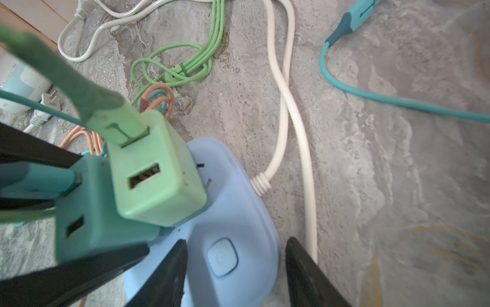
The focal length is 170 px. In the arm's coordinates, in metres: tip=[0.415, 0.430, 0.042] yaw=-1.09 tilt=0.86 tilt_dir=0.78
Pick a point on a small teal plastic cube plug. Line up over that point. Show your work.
Small teal plastic cube plug: pixel (106, 239)
Going straight down, the gripper lands at: (231, 247)
Gap right in the picture: about -0.036 m
Gap up in the picture: about 0.007 m
Picture right, in the arm's axes = (cos(yaw), sin(yaw)) = (cos(-1.09), sin(-1.09)) = (0.462, -0.887)
Picture up, in the arm's axes = (-sin(yaw), cos(yaw)) = (0.887, 0.462)
Move = gap right * picture right + gap up * picture up = -0.036 * (0.462, -0.887) + 0.007 * (0.887, 0.462) = (-0.010, 0.035) m
Target = tip + move = (0.415, 0.430) + (-0.010, 0.035) = (0.405, 0.465) m
Distance to move = sqrt((-0.010)^2 + 0.035^2) = 0.036 m
Lined up to begin with (within 0.02 m)? 0.036 >= 0.02, so no
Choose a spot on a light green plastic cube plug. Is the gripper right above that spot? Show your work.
Light green plastic cube plug: pixel (159, 180)
Going straight down, the gripper lands at: (231, 247)
Gap right in the picture: about -0.010 m
Gap up in the picture: about 0.027 m
Picture right, in the arm's axes = (cos(yaw), sin(yaw)) = (cos(-1.09), sin(-1.09)) = (0.462, -0.887)
Picture up, in the arm's axes = (-sin(yaw), cos(yaw)) = (0.887, 0.462)
Move = gap right * picture right + gap up * picture up = -0.010 * (0.462, -0.887) + 0.027 * (0.887, 0.462) = (0.019, 0.021) m
Target = tip + move = (0.415, 0.430) + (0.019, 0.021) = (0.434, 0.451) m
Distance to move = sqrt(0.019^2 + 0.021^2) = 0.028 m
Lined up (within 0.02 m)? 0.028 >= 0.02, so no
